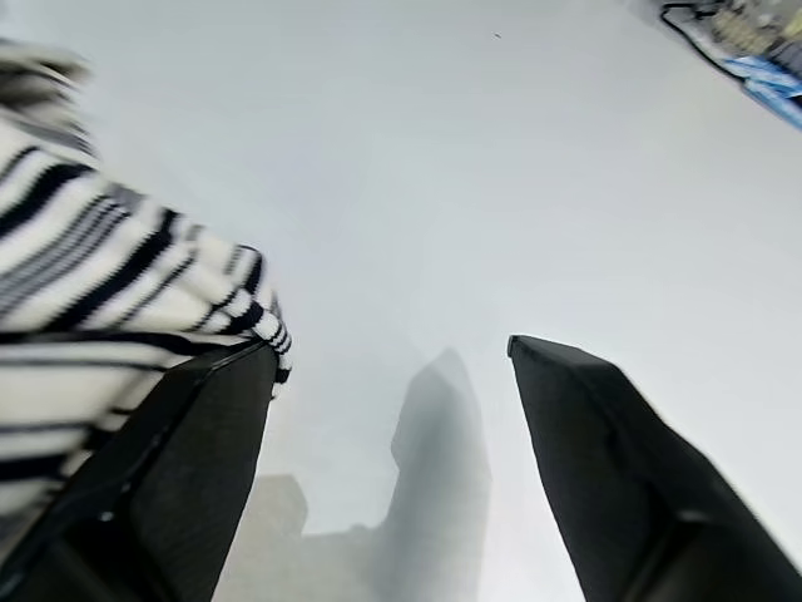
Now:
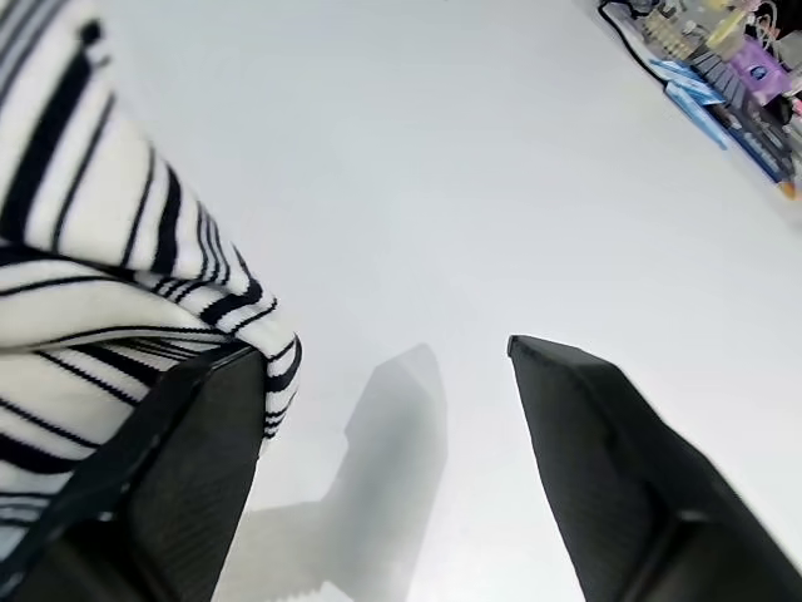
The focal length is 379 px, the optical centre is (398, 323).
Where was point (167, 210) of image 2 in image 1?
moved
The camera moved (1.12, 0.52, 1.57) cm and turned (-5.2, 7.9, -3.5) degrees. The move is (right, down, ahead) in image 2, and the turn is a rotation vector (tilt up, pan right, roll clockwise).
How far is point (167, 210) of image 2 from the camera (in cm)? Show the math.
In image 1: it moved, so can't triangulate
Depth by eye ≈ 8.2 cm
